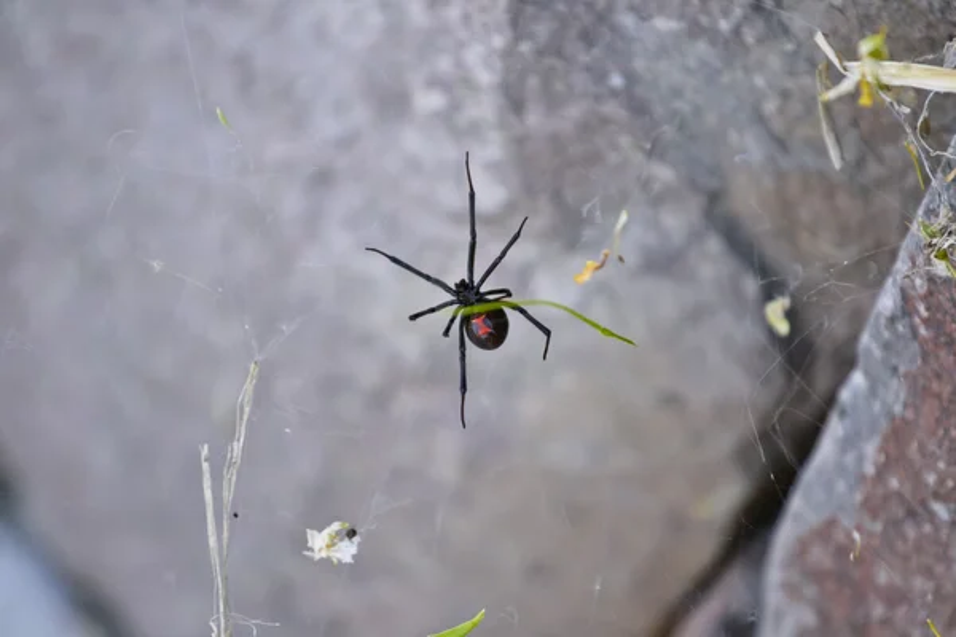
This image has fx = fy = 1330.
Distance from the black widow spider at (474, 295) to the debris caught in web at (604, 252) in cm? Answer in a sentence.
The distance is about 2.0 centimeters.
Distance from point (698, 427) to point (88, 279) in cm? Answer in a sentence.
The distance is about 9.6 centimeters.
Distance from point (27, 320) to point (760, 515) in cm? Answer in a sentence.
The distance is about 11.5 centimeters.
